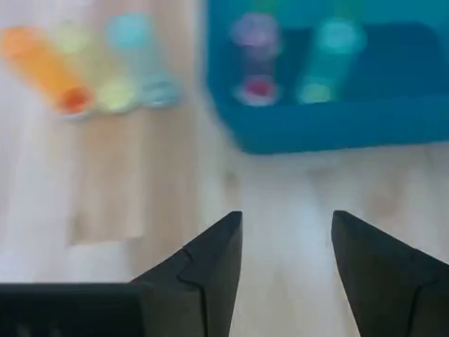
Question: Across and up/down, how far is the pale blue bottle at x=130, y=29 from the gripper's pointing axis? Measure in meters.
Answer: 0.08 meters left, 0.07 meters up

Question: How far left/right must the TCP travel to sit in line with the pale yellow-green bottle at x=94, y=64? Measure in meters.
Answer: 0.11 meters left

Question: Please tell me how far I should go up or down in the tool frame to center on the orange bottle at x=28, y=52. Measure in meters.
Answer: 0.06 meters up

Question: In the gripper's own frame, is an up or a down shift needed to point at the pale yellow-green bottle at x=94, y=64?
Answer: up

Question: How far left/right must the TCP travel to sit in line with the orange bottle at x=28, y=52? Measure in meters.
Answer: 0.14 meters left

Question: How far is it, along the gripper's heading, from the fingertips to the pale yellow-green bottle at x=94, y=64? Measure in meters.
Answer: 0.09 meters

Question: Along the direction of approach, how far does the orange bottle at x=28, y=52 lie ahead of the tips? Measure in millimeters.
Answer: 79 millimeters

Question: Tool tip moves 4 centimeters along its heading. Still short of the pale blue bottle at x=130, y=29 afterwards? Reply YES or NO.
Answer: YES

